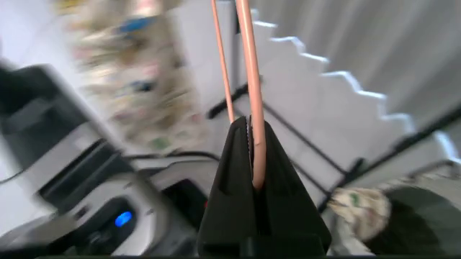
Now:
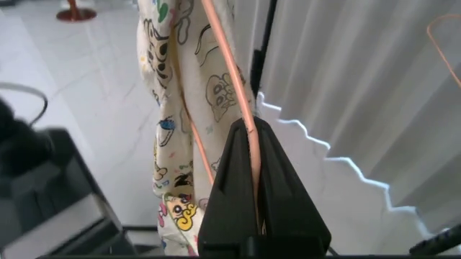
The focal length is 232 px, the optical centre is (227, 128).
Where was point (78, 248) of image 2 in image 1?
[82, 167]
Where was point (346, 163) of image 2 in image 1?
[342, 77]
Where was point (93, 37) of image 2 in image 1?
out of view
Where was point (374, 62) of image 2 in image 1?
out of view
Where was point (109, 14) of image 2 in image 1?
out of view
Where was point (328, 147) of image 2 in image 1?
[325, 62]
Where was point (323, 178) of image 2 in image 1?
[319, 93]
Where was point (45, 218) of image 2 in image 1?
[48, 147]
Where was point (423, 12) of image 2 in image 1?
out of view
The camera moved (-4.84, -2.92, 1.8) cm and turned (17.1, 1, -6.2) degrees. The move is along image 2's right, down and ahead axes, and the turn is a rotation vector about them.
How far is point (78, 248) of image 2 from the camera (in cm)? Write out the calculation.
In image 1: (82, 167)
Lens distortion: small
With the camera's turn undone = (82, 167) rotated by (-17.1, -1, 6.2) degrees = (55, 226)
Parallax in x = 55 - 78 = -23 px
Pixels from centre = 55 - 227 = -172 px
Depth = (focal length * move right - pixels from centre * move ahead) / parallax = (232 * (-4.84) - (-172) * 1.8) / (-23) = (-1122.88 - (-309.6)) / (-23) = -813.28 / (-23) = 35.4 cm
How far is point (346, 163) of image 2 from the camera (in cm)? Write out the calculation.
In image 1: (342, 77)
Lens distortion: small
With the camera's turn undone = (342, 77) rotated by (-17.1, -1, 6.2) degrees = (337, 159)
Parallax in x = 337 - 346 = -9 px, too small to triangulate
Depth by eye ≈ 142.0 cm
